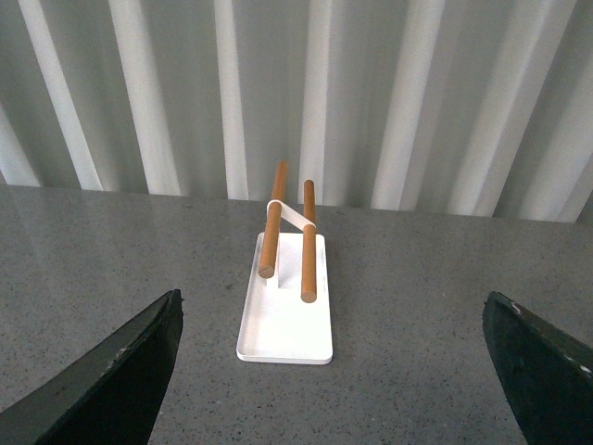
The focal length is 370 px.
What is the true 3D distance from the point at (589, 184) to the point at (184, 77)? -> 75.3cm
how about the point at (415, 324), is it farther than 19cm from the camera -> yes
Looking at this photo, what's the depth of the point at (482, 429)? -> 35.3cm, roughly.
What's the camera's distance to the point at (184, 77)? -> It's 63.1cm away.
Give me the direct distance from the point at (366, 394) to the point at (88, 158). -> 63.1cm or so.
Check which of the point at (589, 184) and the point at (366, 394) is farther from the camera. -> That's the point at (589, 184).
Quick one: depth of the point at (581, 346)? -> The camera is 7.7cm from the point at (581, 346).
